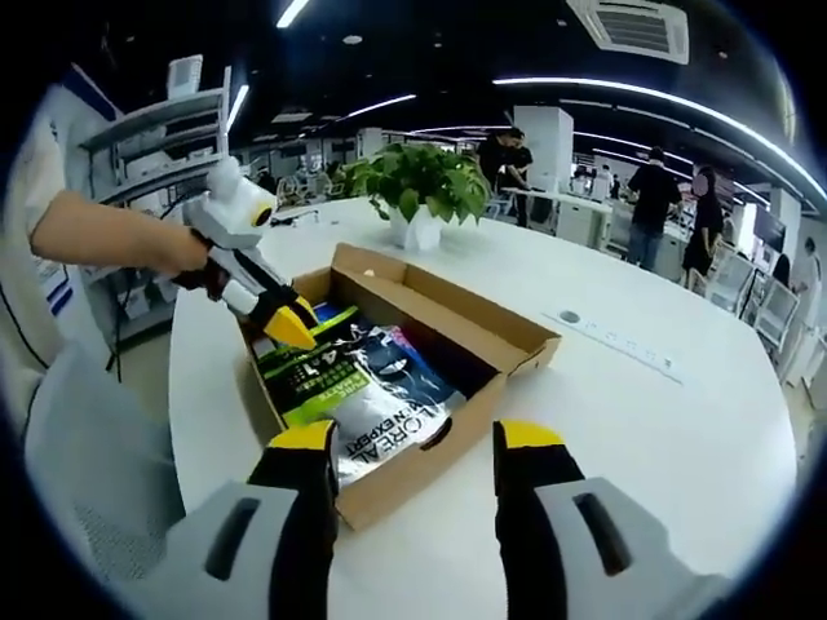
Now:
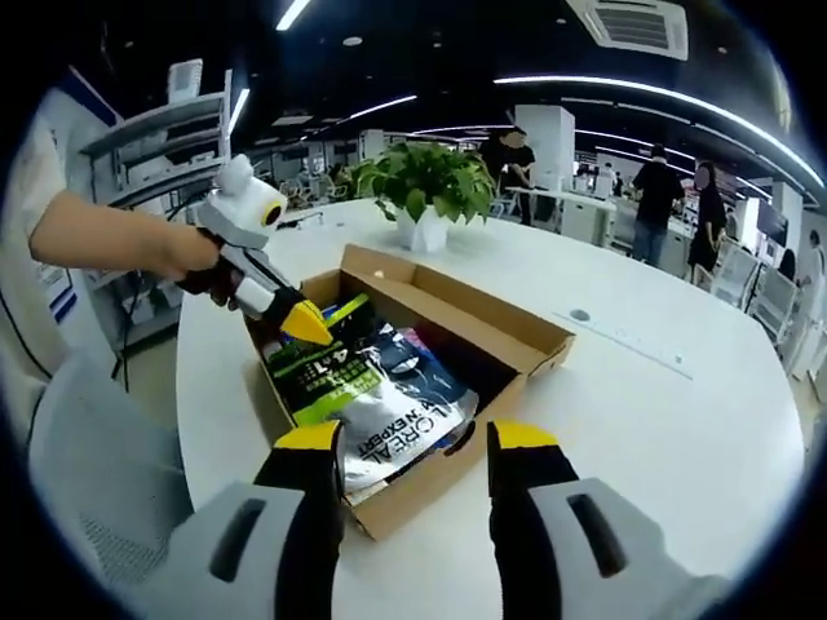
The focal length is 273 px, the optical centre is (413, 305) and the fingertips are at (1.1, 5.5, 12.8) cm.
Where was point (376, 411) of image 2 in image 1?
[365, 412]
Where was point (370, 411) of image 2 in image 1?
[359, 412]
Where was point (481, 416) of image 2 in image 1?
[459, 414]
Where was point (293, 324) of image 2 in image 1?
[277, 329]
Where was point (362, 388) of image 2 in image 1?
[350, 389]
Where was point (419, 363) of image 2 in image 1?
[407, 365]
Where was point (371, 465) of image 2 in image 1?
[360, 465]
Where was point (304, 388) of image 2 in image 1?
[293, 389]
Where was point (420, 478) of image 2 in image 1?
[398, 473]
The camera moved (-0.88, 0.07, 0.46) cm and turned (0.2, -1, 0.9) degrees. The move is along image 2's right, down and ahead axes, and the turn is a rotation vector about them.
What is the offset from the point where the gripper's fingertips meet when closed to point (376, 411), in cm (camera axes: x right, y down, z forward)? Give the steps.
In image 1: (365, 412)
Lens distortion: too large to triangulate
Depth: about 18.1 cm
Right of the camera: about -2.6 cm
Down from the camera: about 7.5 cm
Offset = (right, down, depth) - fingertips = (-2.6, 7.5, 18.1) - (1.1, 5.5, 12.8) = (-3.7, 2.0, 5.3) cm
Would the fingertips close on that exact spot? no
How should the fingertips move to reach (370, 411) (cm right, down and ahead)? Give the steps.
In image 1: (359, 412)
Lens distortion: too large to triangulate
Depth: about 18.2 cm
Right of the camera: about -3.1 cm
Down from the camera: about 7.6 cm
Offset = (right, down, depth) - fingertips = (-3.1, 7.6, 18.2) - (1.1, 5.5, 12.8) = (-4.2, 2.1, 5.4) cm
Would the fingertips close on that exact spot? no
